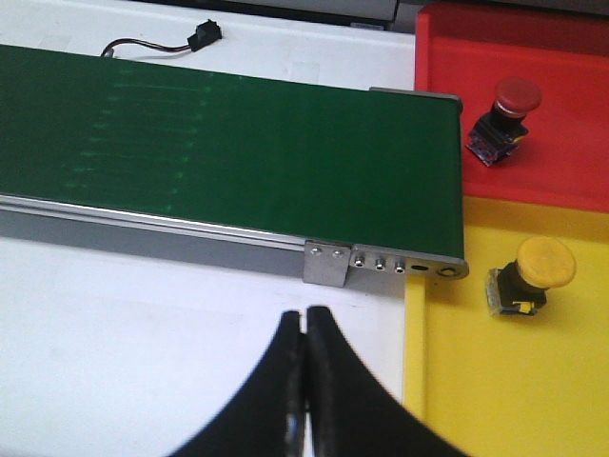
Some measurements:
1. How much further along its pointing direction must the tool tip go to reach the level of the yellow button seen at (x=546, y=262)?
About 181 mm
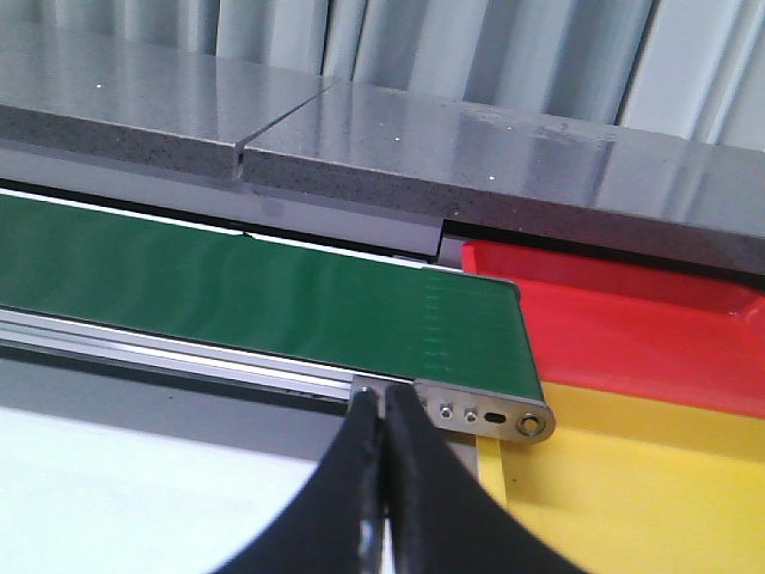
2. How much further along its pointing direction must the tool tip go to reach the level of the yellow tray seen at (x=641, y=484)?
About 200 mm
